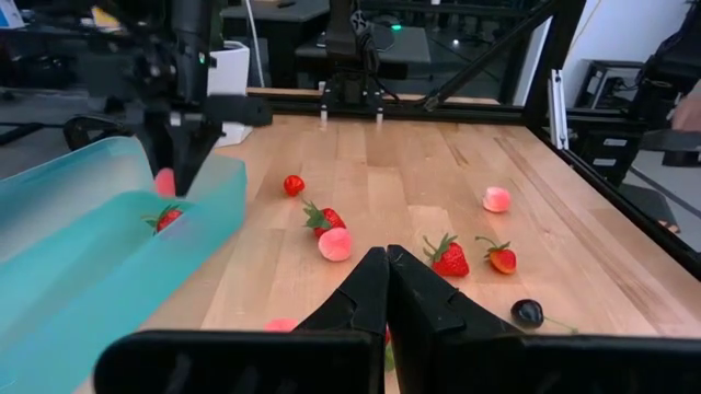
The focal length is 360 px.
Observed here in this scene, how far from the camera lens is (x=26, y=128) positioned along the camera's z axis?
2550 millimetres

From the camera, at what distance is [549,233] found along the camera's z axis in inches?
16.21

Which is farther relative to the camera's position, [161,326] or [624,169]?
[624,169]

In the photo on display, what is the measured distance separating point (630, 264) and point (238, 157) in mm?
512

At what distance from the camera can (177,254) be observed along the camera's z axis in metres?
0.297

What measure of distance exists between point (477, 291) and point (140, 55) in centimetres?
35.2

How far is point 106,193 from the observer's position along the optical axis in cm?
41.2

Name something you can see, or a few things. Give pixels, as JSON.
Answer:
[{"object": "translucent wall", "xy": [164, 219]}]

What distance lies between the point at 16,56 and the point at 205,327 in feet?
14.142

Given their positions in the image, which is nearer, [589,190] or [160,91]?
[160,91]

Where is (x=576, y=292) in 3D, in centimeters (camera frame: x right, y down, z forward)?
(21.1, 8.7, 33.3)

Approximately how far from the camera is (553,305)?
1.041ft

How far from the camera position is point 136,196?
0.427 metres

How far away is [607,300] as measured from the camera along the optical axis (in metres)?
0.326

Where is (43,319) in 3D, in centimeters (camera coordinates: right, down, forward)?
(-24.5, 9.3, 27.7)

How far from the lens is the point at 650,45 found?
2869 mm

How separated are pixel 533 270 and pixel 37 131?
331.3 cm

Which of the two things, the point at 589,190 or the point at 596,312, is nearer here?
the point at 596,312
